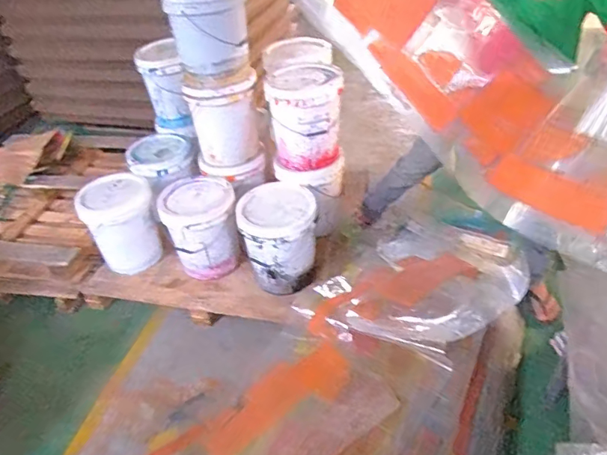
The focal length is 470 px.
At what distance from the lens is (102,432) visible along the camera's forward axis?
1533 mm

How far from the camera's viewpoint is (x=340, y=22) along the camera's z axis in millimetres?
1633

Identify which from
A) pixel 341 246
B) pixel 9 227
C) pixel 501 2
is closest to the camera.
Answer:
pixel 501 2

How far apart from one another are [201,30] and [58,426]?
1.587m

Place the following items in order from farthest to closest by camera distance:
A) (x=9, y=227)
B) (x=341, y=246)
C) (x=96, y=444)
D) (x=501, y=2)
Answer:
(x=9, y=227), (x=341, y=246), (x=96, y=444), (x=501, y=2)

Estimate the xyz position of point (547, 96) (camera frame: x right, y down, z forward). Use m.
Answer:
(0.706, -0.379, 1.401)

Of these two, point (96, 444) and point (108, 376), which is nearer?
point (96, 444)

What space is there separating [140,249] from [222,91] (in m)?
0.754

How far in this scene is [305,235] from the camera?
1.721m

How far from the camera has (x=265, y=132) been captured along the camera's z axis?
2.090 meters

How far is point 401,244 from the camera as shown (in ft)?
6.780

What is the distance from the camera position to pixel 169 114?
7.586ft

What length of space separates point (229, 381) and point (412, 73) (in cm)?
121.4

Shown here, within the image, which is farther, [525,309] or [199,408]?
[525,309]

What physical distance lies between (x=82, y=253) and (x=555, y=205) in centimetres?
187.1

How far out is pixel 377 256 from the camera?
77.25 inches

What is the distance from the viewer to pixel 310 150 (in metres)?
1.859

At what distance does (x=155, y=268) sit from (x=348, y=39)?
4.027 feet

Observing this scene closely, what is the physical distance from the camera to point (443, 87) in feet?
4.928

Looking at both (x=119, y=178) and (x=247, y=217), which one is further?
(x=119, y=178)

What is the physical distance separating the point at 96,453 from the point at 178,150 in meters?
1.296

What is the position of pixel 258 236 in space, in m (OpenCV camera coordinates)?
(-0.167, 0.032, 1.697)

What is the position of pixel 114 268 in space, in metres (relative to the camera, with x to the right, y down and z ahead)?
(-0.828, 0.179, 1.995)
